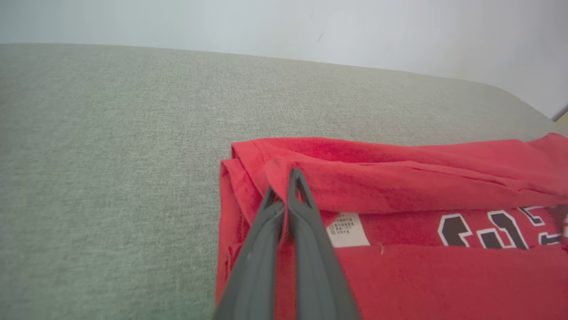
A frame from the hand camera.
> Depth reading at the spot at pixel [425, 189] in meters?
0.150 metres
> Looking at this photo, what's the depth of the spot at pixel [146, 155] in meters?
0.147 metres
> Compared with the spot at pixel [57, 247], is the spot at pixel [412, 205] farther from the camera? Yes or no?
yes
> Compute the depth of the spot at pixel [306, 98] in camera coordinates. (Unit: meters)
0.239 metres
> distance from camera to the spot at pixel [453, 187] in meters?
0.155 metres
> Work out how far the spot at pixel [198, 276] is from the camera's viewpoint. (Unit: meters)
0.109 metres
